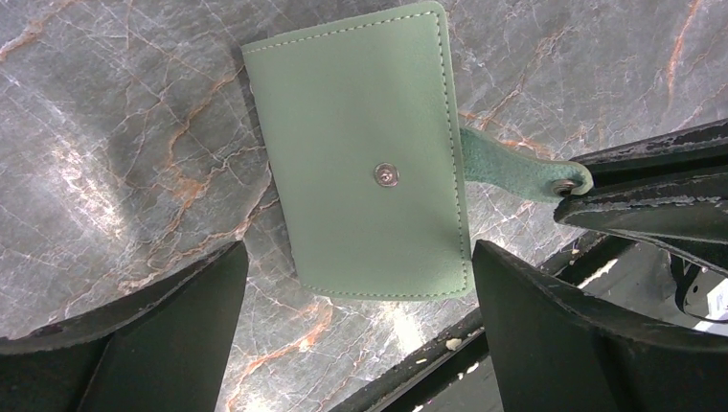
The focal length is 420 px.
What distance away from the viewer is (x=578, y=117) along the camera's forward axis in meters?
0.24

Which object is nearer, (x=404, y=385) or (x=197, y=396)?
(x=197, y=396)

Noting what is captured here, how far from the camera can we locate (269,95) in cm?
15.3

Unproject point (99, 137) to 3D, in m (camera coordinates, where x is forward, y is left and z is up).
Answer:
(0.148, 0.095, 0.025)

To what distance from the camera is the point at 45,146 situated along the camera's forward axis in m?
0.14

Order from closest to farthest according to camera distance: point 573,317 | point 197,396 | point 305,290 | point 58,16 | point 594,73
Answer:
point 573,317
point 197,396
point 58,16
point 305,290
point 594,73

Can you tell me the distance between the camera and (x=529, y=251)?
0.811 feet

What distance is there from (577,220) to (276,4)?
0.438 feet

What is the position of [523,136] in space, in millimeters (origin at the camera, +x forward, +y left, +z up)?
(225, -87, 38)

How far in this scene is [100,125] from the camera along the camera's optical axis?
0.15m

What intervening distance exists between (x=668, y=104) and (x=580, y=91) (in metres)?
0.08

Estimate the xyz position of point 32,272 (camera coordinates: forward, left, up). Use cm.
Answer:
(15.0, 12.1, -2.4)

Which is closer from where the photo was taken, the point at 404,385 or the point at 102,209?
the point at 102,209

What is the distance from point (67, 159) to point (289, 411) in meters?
0.15

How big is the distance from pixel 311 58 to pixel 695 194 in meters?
0.12

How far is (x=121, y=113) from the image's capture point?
149mm

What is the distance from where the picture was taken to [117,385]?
0.232ft

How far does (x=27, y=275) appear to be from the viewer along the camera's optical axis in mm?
149

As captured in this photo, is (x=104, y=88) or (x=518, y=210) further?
(x=518, y=210)

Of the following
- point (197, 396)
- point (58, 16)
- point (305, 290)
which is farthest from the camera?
point (305, 290)

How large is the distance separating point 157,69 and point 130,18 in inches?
0.72

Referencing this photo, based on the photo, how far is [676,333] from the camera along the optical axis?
0.07 metres
